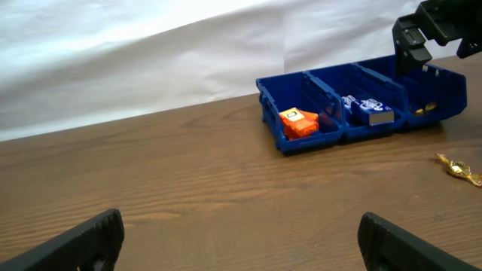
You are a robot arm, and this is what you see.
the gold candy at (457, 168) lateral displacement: Right: 0.273 m
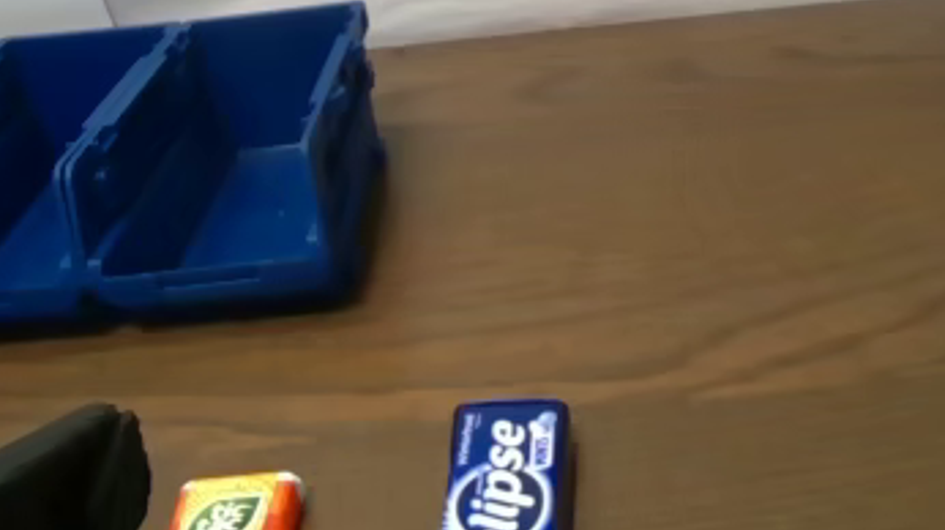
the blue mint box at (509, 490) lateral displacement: Left: 0.022 m
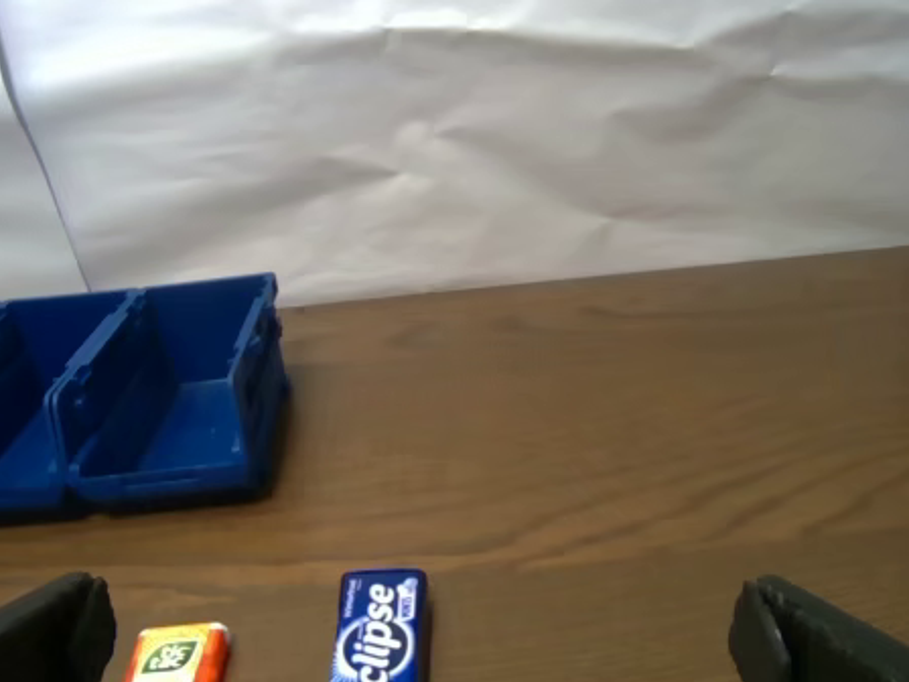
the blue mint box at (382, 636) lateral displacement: Left: 0.022 m
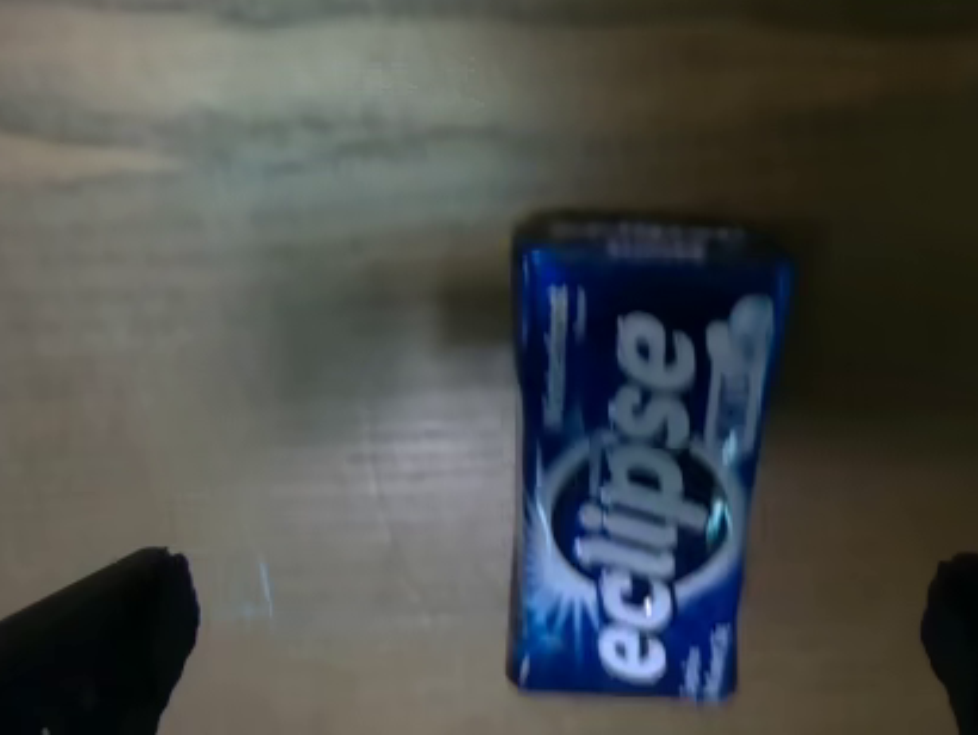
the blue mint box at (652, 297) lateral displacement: Right: 0.010 m
